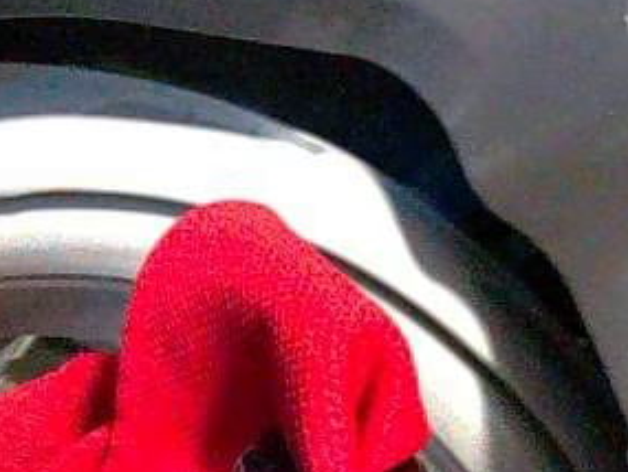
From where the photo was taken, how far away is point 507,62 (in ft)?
0.95

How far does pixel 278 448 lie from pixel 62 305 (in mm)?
212

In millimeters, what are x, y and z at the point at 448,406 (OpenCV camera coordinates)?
(51, 66, 343)

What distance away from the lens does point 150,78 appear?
29.1 cm

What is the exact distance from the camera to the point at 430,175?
0.35 metres

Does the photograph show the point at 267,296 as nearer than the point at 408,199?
Yes

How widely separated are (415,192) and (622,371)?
0.330 ft

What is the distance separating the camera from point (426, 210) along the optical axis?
342 mm

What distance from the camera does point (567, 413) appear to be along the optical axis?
0.35 metres

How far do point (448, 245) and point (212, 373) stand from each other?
0.799ft

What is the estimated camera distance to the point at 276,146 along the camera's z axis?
317mm

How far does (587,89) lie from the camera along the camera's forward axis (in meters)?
0.28

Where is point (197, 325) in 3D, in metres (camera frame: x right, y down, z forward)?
(-0.014, 0.011, 0.109)

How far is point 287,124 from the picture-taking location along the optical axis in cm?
31.9

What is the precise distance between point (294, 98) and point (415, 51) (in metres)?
0.04

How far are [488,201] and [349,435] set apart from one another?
0.825ft

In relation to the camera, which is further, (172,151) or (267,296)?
(172,151)

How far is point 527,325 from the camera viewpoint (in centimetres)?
35.1

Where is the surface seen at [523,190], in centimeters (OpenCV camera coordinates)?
(7.0, -1.5, 31.2)
